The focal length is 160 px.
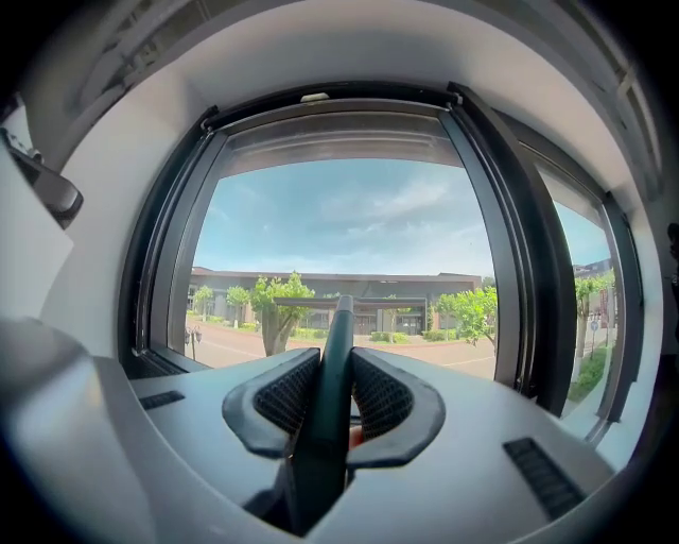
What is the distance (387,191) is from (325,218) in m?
0.151

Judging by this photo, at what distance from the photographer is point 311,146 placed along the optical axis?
0.386 meters

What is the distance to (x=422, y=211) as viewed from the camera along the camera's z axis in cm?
30.7

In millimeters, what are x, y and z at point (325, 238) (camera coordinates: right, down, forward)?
(-23, -63, 322)

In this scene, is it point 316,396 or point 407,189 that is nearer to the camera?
point 316,396

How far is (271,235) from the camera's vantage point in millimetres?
339

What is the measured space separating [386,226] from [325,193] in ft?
0.512

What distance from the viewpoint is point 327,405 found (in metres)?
0.073

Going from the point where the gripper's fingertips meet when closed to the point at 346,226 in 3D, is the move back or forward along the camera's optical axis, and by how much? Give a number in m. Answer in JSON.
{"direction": "forward", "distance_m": 0.214}

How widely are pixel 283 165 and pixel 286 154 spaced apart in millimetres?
45

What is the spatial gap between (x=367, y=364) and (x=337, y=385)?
0.023 m

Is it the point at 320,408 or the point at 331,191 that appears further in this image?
the point at 331,191

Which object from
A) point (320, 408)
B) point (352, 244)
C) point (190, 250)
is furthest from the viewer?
point (190, 250)

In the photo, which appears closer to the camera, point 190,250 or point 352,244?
point 352,244

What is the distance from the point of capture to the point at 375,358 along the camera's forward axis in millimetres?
86

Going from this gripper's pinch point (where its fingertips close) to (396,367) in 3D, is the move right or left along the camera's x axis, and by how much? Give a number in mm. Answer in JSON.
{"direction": "right", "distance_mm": 38}

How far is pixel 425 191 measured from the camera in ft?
1.032

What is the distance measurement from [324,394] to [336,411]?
0.013 metres

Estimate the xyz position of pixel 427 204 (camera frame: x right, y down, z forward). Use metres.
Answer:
(0.198, -0.141, 0.308)

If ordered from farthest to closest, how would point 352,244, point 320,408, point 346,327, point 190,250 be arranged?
point 190,250 > point 352,244 > point 346,327 > point 320,408

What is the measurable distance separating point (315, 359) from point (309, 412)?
0.106 ft

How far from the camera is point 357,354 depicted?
0.096 metres

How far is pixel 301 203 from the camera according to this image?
1.132 feet

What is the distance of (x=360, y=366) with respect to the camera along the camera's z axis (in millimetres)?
91

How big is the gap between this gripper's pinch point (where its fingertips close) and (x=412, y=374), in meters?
0.060

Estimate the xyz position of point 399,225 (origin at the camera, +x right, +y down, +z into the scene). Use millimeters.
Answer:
(128, -89, 308)

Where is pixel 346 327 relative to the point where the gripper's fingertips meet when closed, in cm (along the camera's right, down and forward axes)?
(1.5, -0.7, 1.6)
